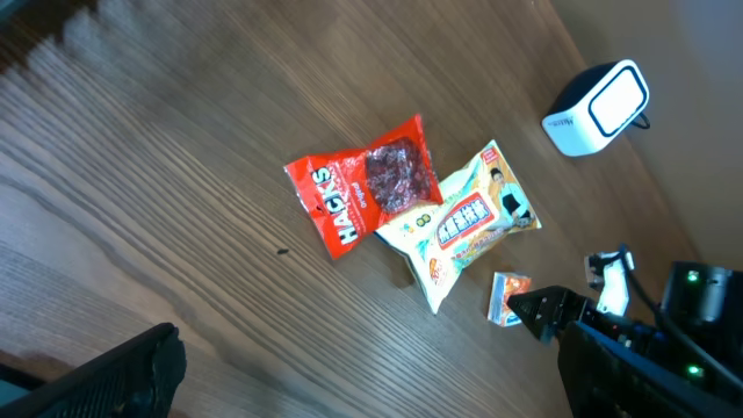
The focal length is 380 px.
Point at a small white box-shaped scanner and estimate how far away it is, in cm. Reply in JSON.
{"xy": [601, 100], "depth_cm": 51.9}
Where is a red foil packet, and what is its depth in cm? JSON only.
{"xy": [360, 185], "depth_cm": 40.9}
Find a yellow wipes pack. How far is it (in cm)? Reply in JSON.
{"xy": [439, 233], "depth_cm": 46.6}
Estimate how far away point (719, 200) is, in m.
0.676
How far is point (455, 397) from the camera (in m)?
0.542
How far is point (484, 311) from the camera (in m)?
0.551
